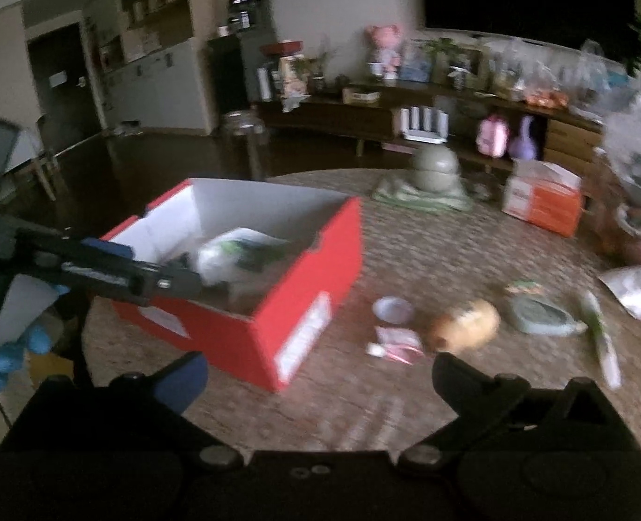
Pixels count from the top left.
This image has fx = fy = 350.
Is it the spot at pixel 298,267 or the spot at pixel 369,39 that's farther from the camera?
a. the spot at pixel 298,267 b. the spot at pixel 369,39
b. the spot at pixel 369,39
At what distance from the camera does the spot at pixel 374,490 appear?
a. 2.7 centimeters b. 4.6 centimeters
b. 4.6 centimeters
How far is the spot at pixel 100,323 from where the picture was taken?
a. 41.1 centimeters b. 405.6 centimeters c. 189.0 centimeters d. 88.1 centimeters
a. 41.1 centimeters
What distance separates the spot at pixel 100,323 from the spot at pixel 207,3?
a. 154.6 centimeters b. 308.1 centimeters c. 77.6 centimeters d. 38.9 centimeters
b. 308.1 centimeters
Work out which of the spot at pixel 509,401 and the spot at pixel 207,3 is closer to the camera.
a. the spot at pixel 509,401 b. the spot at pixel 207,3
a. the spot at pixel 509,401
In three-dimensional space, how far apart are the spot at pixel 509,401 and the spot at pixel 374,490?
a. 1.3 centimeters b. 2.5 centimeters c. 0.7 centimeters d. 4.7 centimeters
d. 4.7 centimeters
